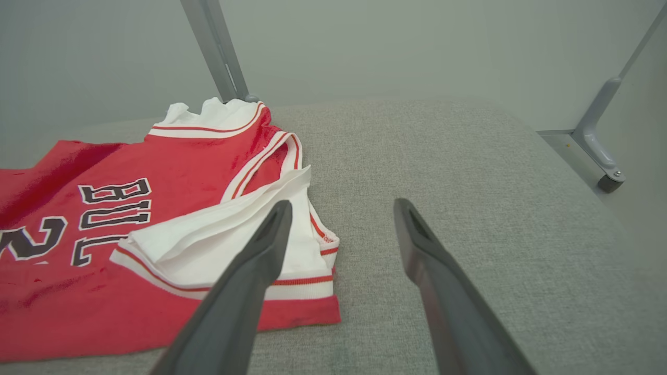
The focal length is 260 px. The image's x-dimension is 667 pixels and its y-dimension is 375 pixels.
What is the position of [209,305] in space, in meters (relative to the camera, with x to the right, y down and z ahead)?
(-0.031, 0.030, 0.064)

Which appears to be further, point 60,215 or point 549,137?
point 549,137

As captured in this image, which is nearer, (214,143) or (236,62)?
(214,143)

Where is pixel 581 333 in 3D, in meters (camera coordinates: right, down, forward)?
(0.163, 0.096, 0.158)

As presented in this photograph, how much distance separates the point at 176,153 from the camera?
0.28m

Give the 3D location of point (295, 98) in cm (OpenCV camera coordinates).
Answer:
(-9.5, -22.6, 65.9)

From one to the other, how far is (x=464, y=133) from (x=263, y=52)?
0.48m

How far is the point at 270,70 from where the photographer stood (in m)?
0.61

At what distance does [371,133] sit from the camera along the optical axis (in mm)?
306

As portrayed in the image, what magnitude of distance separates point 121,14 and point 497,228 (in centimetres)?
75.1

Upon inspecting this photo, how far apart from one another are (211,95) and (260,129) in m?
0.45

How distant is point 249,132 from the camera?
28.8 centimetres

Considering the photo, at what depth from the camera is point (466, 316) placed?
0.199 ft

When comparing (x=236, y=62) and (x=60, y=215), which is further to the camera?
(x=236, y=62)

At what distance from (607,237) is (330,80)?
1.869ft

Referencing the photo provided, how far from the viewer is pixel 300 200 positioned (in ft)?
0.74

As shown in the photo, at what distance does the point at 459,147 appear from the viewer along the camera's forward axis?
0.28 meters

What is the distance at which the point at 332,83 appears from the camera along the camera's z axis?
632 millimetres

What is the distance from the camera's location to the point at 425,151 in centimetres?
28.0

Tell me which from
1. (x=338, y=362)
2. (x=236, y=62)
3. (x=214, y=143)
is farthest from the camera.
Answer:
(x=236, y=62)

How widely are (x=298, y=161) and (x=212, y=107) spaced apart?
6.10 inches

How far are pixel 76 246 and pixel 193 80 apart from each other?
528 mm

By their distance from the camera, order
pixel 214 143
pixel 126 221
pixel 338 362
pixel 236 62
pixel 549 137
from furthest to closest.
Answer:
pixel 549 137
pixel 236 62
pixel 214 143
pixel 126 221
pixel 338 362
